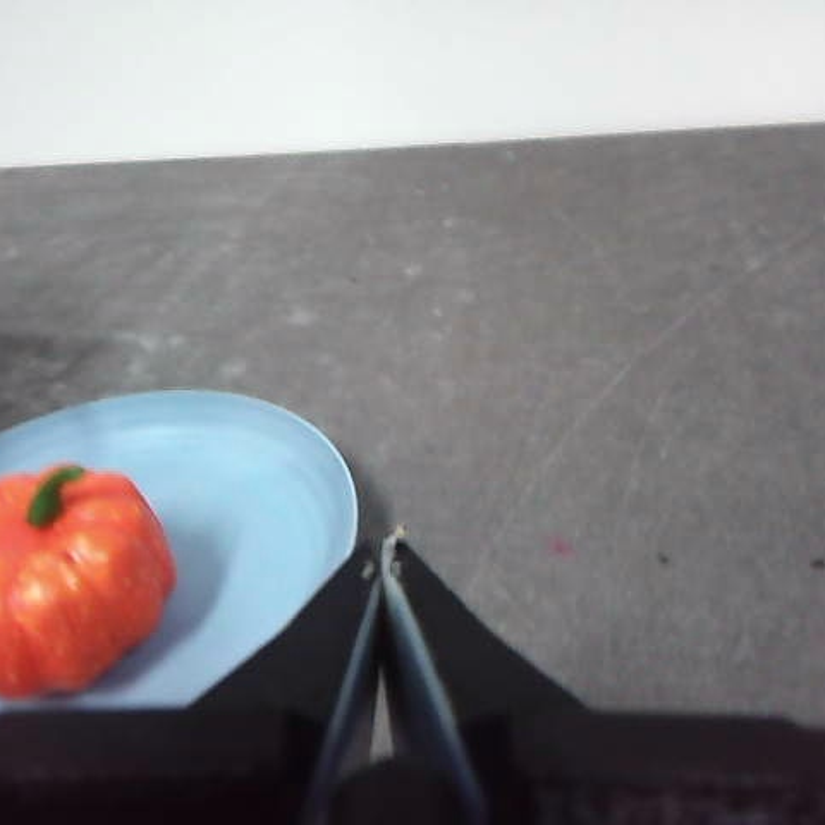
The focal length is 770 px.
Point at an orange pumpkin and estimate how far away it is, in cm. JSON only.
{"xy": [47, 574], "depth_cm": 23.7}
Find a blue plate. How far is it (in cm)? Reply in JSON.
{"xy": [250, 488], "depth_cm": 34.3}
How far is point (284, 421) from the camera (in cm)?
35.2
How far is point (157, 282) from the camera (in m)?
0.548
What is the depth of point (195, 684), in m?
0.262
